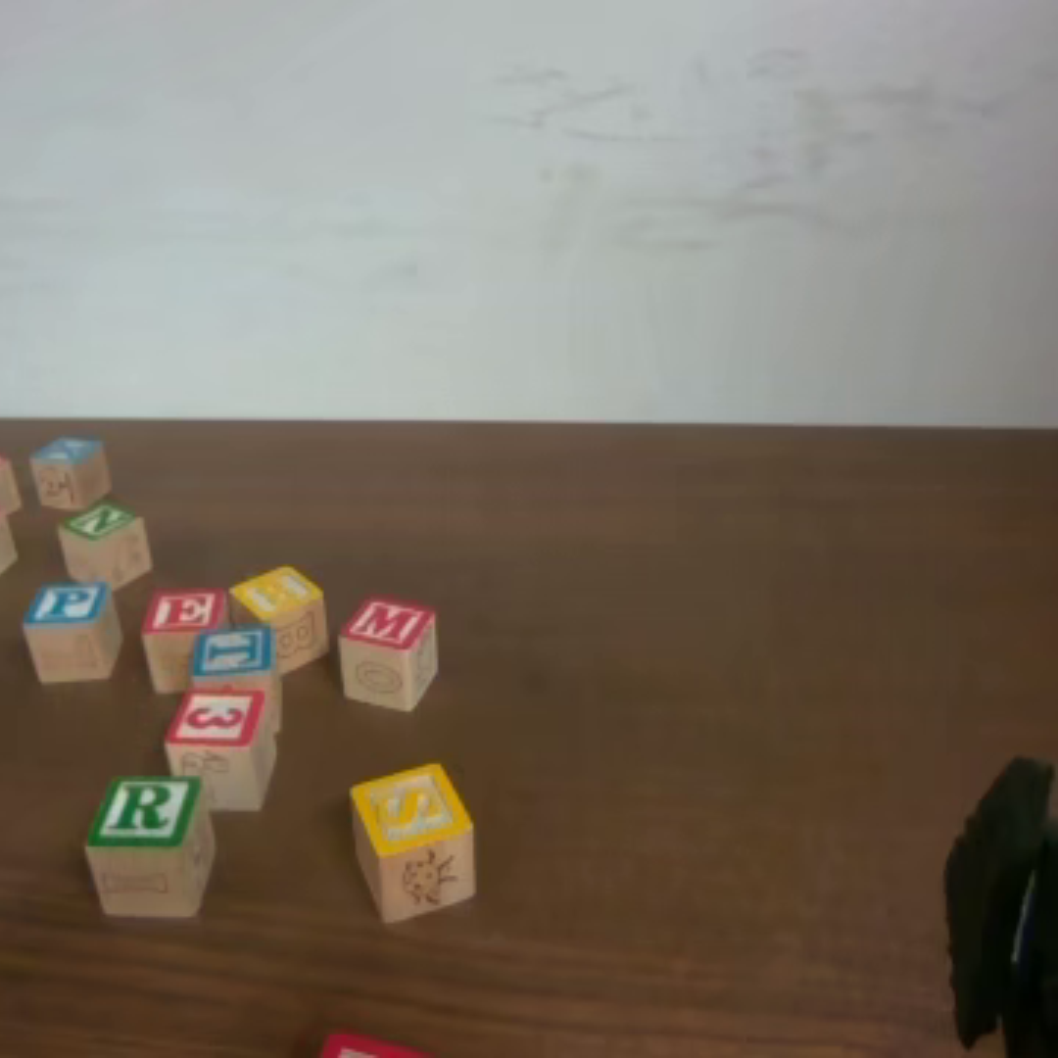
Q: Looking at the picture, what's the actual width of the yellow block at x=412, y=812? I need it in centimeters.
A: 2.9cm
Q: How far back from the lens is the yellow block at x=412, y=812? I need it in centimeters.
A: 29.2cm
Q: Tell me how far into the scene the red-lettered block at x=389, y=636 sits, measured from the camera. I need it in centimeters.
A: 37.4cm
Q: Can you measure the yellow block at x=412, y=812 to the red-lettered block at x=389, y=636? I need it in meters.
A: 0.094m
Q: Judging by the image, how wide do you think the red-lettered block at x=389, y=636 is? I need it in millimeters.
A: 37mm
